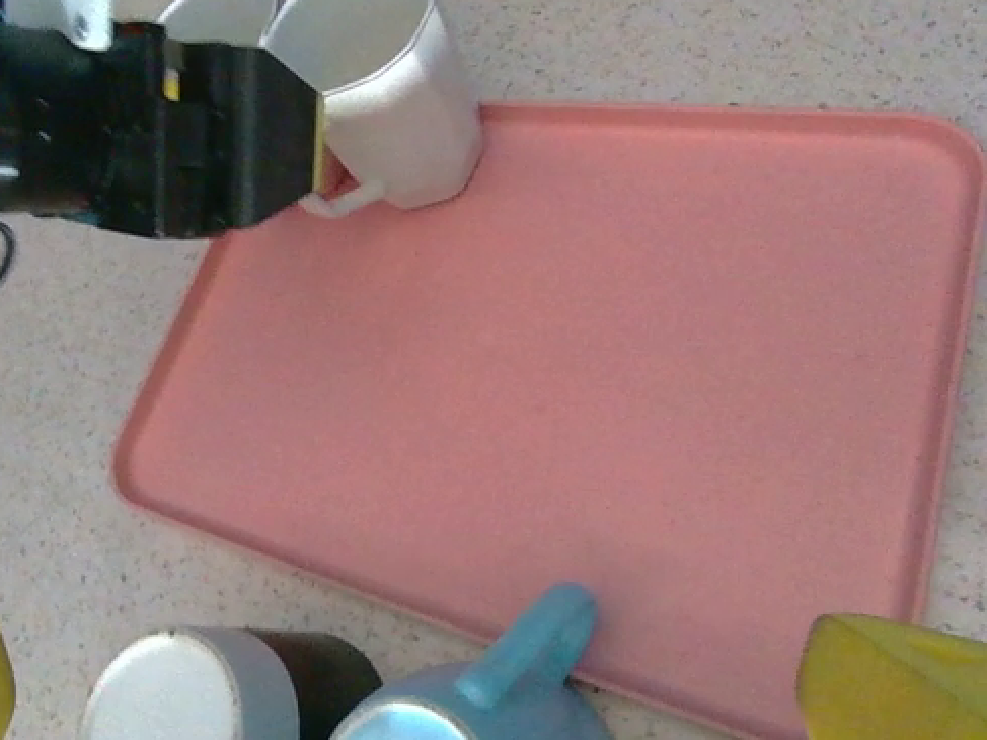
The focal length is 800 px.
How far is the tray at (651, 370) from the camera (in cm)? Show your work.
True span: about 26.9 cm
Edge pixels: (480, 636), (669, 107)
Apparent span = sqrt((669 - 480)^2 + (636 - 107)^2) = 562 px
Depth = focal length * true span / apparent span = 800 * 26.9 / 562 = 38.3 cm
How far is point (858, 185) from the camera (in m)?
0.345
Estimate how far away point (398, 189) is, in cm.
40.7
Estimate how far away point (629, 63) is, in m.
0.426
